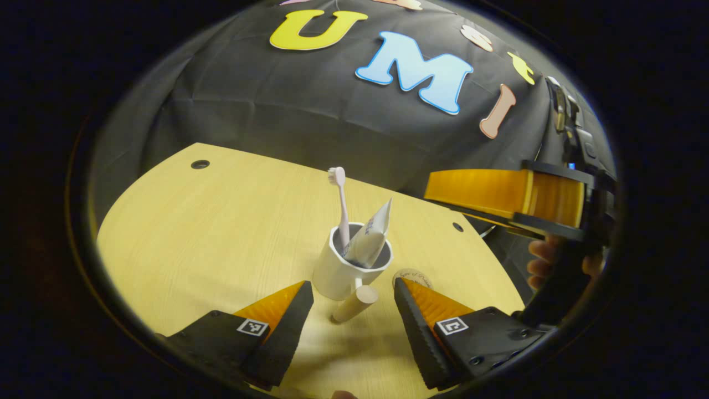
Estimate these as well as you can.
Input: What distance separates pixel [334, 330] from the camera? I need it in centimeters.
Output: 16.0 centimetres.
Input: What distance separates pixel [271, 152] from the camera? I need it in centimeters.
Output: 54.0 centimetres.
Input: What distance separates pixel [313, 157] from the camera? I need it in centimeters.
Output: 56.8 centimetres.
Input: What distance separates pixel [271, 116] from the camera? I need it in centimeters.
Output: 46.9 centimetres.
Input: What distance separates pixel [431, 144] from the camera? I need it in centimeters.
Output: 55.8 centimetres.
